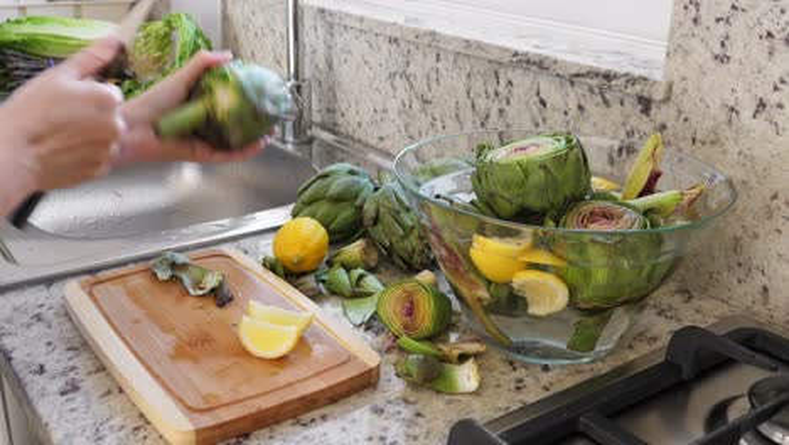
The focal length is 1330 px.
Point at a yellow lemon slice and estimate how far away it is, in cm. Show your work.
Position in the image: (279, 316)
Edge pixels: (246, 307), (311, 322)
Size in the image = √((311 − 246)² + (322 − 307)²) = 67 px
Actual size ≈ 5.7 cm
Depth = focal length × actual size / size in the image = 1330 × 5.7 / 67 = 113.1 cm
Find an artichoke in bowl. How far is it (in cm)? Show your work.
Position in the image: (531, 176)
Edge pixels: (472, 186), (587, 166)
Size in the image = √((587 − 472)² + (186 − 166)²) = 117 px
Actual size ≈ 9.4 cm
Depth = focal length × actual size / size in the image = 1330 × 9.4 / 117 = 106.9 cm
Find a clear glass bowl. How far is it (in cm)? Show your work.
Position in the image: (577, 251)
Edge pixels: (429, 231), (688, 255)
Size in the image = √((688 − 429)² + (255 − 231)²) = 260 px
Actual size ≈ 21.4 cm
Depth = focal length × actual size / size in the image = 1330 × 21.4 / 260 = 109.5 cm
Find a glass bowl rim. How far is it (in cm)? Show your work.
Position in the image: (560, 230)
Edge pixels: (395, 169), (732, 206)
Size in the image = √((732 − 395)² + (206 − 169)²) = 339 px
Actual size ≈ 28.1 cm
Depth = focal length × actual size / size in the image = 1330 × 28.1 / 339 = 110.2 cm
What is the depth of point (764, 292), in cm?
119.0
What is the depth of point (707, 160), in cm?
121.3
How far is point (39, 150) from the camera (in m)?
1.032
